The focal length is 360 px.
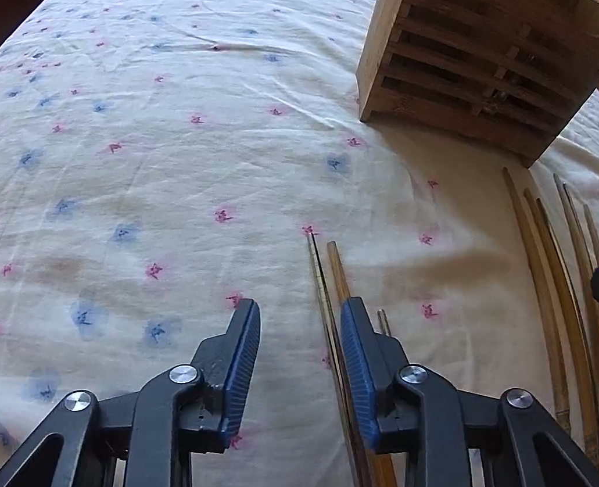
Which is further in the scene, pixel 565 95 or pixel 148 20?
pixel 148 20

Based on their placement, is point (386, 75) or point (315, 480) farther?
point (386, 75)

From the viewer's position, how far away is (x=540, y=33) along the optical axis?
0.135 metres

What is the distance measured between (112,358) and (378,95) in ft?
0.615

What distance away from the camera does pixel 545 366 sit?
0.480ft

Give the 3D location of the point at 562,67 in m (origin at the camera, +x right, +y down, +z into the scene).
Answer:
(0.155, -0.099, 0.149)

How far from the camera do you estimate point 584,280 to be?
0.590 ft

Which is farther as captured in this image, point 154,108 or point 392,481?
point 154,108

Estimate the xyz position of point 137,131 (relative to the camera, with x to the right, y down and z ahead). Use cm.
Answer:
(-8.5, -5.8, 16.8)

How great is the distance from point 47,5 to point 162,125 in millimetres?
248

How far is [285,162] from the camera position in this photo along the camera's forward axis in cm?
17.6

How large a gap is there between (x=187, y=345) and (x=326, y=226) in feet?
0.259

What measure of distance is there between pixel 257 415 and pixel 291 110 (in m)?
0.159

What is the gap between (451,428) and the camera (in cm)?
6.4

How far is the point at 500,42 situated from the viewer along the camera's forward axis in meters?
0.146

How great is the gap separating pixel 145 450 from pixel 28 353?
0.090 m

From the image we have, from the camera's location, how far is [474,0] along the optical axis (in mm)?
129

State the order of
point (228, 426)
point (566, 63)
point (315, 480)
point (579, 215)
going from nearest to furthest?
point (228, 426), point (315, 480), point (566, 63), point (579, 215)

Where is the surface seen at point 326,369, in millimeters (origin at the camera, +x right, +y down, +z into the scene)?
(10, 48, 131)

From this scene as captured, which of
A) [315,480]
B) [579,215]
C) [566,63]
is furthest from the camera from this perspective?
[579,215]

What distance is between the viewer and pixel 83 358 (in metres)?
0.112

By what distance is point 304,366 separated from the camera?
12.9 centimetres

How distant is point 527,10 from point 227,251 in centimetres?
19.0
